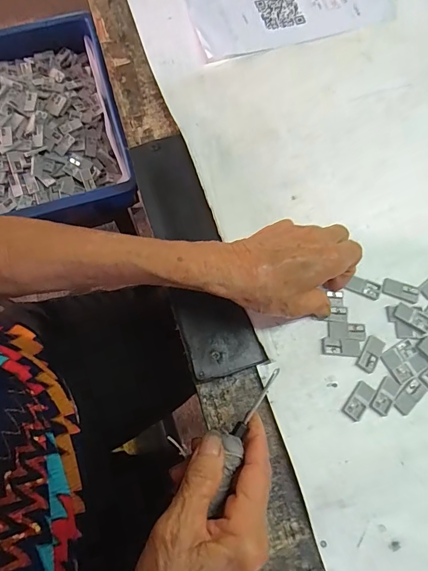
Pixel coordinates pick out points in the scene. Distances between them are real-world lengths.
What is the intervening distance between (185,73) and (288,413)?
0.329 metres

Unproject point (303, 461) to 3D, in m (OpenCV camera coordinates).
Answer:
(0.064, 0.126, 0.285)

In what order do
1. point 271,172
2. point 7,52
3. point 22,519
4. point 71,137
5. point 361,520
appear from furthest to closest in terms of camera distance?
1. point 7,52
2. point 71,137
3. point 271,172
4. point 361,520
5. point 22,519

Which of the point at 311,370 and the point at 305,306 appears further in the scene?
the point at 311,370

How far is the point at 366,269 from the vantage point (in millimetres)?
334

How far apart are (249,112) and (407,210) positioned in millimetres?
170

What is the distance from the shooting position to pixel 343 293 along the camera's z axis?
12.80 inches

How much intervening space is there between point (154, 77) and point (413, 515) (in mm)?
435

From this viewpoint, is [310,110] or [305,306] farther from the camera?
[310,110]

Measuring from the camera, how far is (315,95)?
38.0 cm

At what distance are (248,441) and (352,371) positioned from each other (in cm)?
10.6

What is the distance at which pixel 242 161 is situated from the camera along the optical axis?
354mm

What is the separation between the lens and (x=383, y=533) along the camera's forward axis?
0.928 ft

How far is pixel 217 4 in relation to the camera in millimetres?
404

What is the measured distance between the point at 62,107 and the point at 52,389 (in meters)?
0.375

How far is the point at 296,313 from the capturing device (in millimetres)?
268

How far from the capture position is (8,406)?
267mm

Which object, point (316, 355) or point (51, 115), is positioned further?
point (51, 115)

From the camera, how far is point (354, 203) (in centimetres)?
35.1

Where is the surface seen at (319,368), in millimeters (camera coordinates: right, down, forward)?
(82, 64, 308)

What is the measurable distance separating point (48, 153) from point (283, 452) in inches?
17.27

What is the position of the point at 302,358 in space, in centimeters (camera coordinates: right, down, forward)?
(6.9, 5.7, 31.1)

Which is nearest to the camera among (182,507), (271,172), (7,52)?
(182,507)
